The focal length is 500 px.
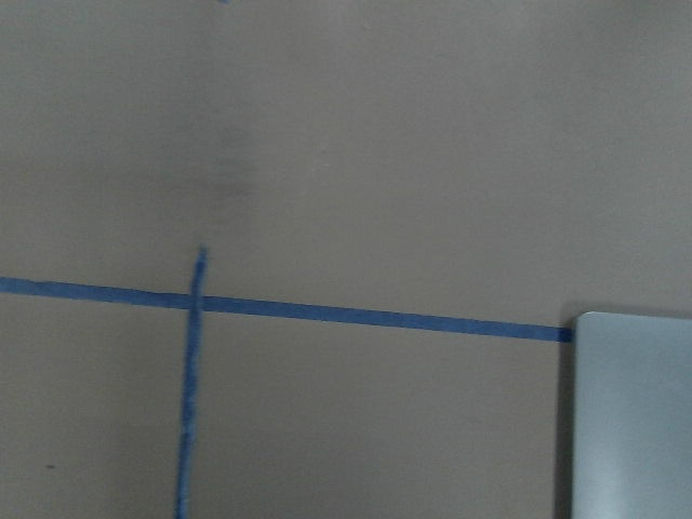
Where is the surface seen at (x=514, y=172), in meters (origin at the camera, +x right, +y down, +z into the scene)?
(0.117, -0.063, 0.350)

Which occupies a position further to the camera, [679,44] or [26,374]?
[679,44]

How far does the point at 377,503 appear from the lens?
0.33 m

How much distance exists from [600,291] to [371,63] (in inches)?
8.83

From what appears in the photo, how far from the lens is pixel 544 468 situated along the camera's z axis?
33.9cm

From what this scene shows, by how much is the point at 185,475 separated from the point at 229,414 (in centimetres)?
4.7

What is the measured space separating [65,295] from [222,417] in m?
0.13

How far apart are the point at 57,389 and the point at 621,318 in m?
0.37

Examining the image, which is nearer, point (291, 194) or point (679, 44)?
point (291, 194)

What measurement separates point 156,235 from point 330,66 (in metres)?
0.16

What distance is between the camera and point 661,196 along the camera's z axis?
14.06 inches

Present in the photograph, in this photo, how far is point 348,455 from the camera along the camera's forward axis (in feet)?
1.09

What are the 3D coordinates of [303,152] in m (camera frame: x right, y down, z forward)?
(-0.029, -0.074, 0.340)

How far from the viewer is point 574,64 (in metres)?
0.36

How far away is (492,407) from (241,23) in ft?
1.02

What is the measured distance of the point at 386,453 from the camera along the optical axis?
1.093 ft

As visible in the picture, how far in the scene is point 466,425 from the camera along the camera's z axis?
1.107ft

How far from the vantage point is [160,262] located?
32.9 cm

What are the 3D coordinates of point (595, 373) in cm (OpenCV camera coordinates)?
(16.7, 7.4, 33.7)

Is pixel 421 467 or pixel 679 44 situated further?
pixel 679 44

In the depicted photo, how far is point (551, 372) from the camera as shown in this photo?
0.34 m
